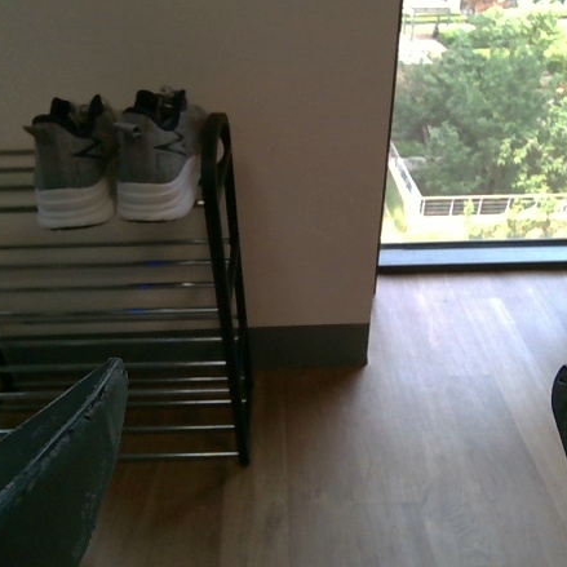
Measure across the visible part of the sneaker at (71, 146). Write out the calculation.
Real size ≈ 13.8 cm
Endpoints: (68, 102), (77, 226)
Size in pixels = √((77 - 68)² + (226 - 102)²) = 124 px
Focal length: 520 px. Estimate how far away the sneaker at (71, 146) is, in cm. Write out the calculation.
Distance from the camera = focal length × real size / size in pixels = 520 × 13.8 / 124 = 57.9 cm
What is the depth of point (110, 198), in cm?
59.3
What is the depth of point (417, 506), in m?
0.812
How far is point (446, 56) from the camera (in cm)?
112.1
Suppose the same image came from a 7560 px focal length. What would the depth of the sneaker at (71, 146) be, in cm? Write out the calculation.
Distance from the camera = focal length × real size / size in pixels = 7560 × 13.8 / 124 = 841.4 cm
